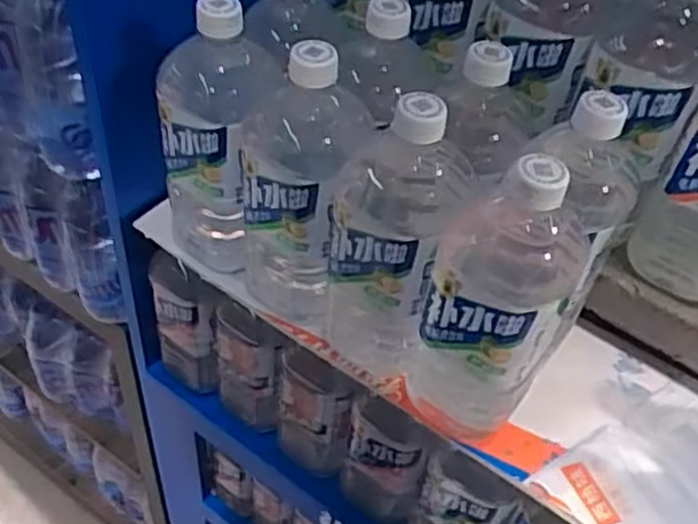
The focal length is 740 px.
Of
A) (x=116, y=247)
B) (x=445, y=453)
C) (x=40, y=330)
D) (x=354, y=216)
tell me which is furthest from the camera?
(x=40, y=330)

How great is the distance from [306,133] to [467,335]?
174 mm

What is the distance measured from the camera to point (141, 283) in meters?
0.719

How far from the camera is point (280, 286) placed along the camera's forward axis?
1.935ft

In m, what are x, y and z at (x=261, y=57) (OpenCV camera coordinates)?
(-0.063, -0.146, 0.529)

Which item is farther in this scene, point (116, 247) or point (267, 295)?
point (116, 247)

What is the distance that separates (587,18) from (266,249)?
0.287m

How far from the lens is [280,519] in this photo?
35.63 inches

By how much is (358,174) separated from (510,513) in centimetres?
31.2

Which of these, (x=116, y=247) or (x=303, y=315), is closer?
(x=303, y=315)

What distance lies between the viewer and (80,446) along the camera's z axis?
1.316m

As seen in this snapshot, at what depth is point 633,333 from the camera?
0.603 m

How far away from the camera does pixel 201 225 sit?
23.65 inches

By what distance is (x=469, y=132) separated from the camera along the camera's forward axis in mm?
541

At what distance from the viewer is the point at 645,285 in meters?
0.571

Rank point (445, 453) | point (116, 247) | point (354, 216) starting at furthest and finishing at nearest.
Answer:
point (116, 247)
point (445, 453)
point (354, 216)

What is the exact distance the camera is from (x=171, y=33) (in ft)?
1.783

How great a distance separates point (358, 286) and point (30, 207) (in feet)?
1.347

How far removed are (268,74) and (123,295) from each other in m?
0.323

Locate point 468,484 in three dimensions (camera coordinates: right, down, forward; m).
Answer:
(0.096, 0.178, 0.591)

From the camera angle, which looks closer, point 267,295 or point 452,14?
point 452,14

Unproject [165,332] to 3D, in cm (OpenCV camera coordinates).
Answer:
(-18.8, 7.2, 75.5)

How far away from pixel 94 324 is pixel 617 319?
0.551 meters
